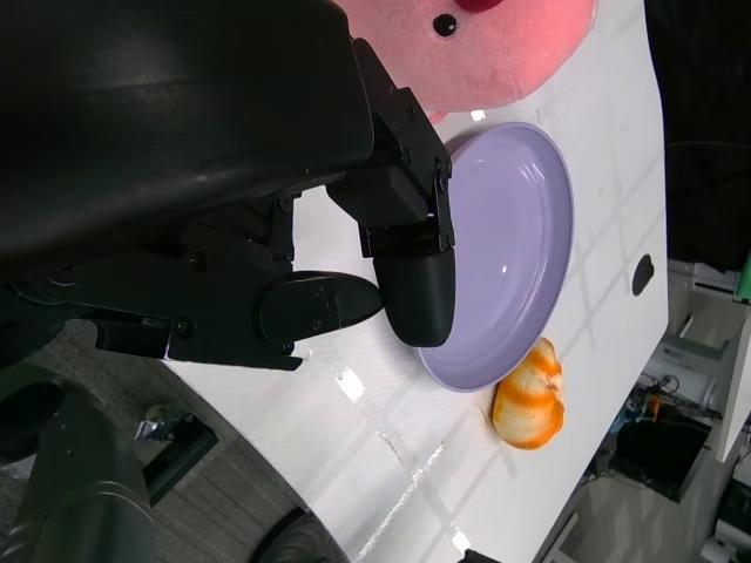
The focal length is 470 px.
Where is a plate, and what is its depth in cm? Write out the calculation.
Pixel: (512, 199)
Endpoints: (478, 390), (526, 123)
Size in the image = sqrt((526 - 478)**2 + (390 - 123)**2) = 271 px
Actual size ~ 20.3 cm
Distance = focal length * actual size / size in the image = 470 * 20.3 / 271 = 35.2 cm
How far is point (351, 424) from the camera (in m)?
0.319
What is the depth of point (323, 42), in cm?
7.9
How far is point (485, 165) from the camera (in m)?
0.337
